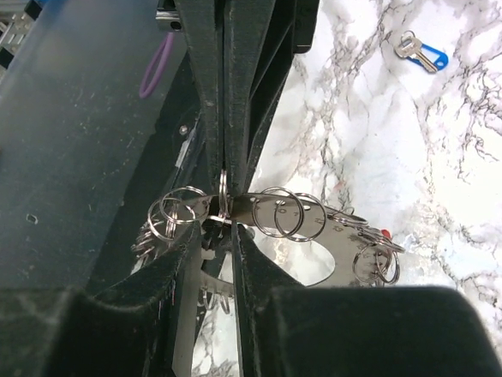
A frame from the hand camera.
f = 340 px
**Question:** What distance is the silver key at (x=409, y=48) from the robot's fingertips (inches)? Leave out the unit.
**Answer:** 13.3

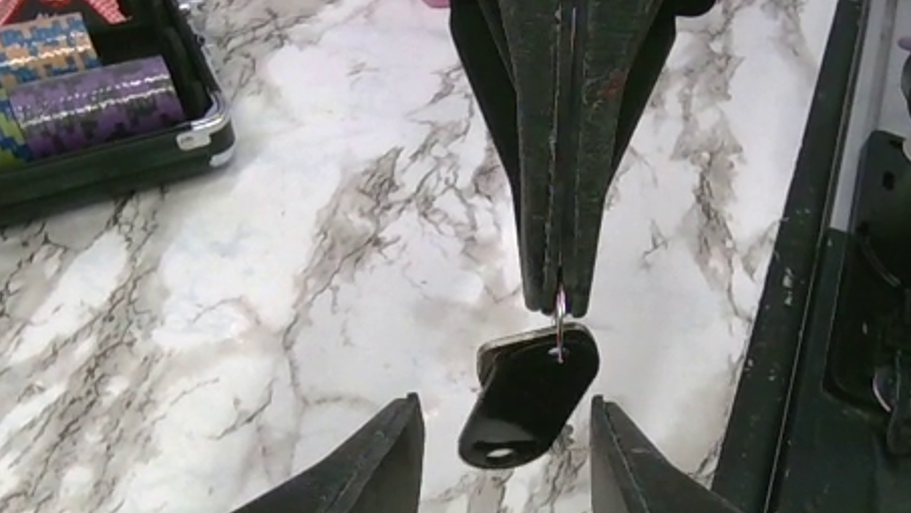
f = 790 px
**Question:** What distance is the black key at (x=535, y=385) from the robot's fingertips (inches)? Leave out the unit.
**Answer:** 0.7

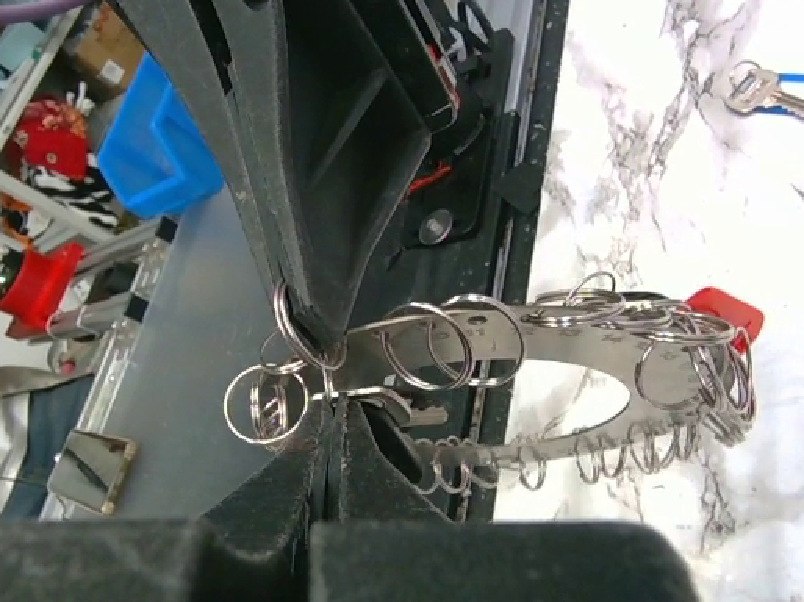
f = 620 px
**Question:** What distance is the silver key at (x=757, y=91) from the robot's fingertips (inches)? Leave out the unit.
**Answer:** 12.7

